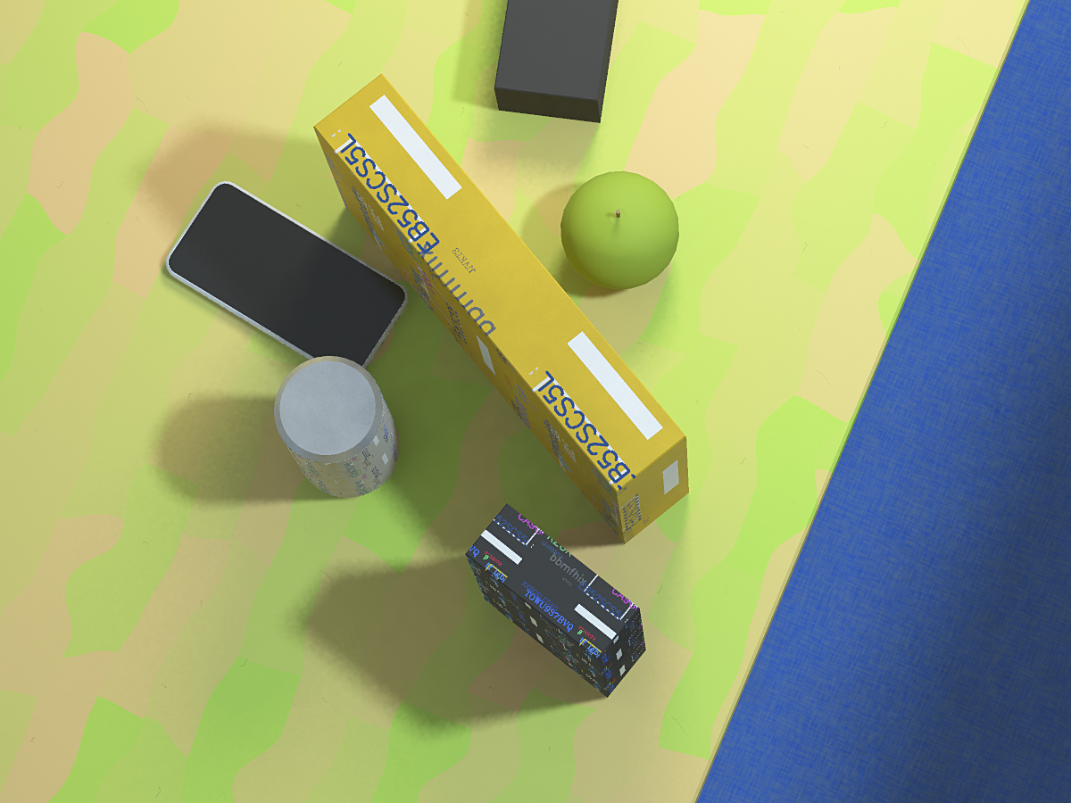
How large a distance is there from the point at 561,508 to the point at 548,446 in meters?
0.044

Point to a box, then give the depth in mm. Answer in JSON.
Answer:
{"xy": [505, 309], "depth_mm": 1977}

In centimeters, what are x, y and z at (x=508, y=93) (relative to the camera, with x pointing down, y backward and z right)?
(-19.6, -214.8, -1.7)

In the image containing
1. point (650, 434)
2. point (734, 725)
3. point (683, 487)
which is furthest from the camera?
point (734, 725)

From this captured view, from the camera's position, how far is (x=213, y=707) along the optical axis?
83.30 inches

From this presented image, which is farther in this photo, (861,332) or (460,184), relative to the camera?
(861,332)

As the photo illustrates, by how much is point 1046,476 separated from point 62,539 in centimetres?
108.8

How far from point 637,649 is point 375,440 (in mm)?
208

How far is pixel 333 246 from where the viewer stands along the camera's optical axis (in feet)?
7.109

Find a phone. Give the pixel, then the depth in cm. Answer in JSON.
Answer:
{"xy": [286, 277], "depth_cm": 216.4}

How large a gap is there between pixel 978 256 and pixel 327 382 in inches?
42.83

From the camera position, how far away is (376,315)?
215.6 centimetres

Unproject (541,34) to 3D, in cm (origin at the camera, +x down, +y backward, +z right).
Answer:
(-23.4, -214.7, 0.4)

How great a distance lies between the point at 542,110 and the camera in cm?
217.3

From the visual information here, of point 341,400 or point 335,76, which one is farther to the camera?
point 335,76

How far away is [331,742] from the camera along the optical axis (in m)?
2.107

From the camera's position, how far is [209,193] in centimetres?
218.0

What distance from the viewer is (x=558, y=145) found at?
218.2 cm

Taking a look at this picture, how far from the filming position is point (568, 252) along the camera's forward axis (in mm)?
2120
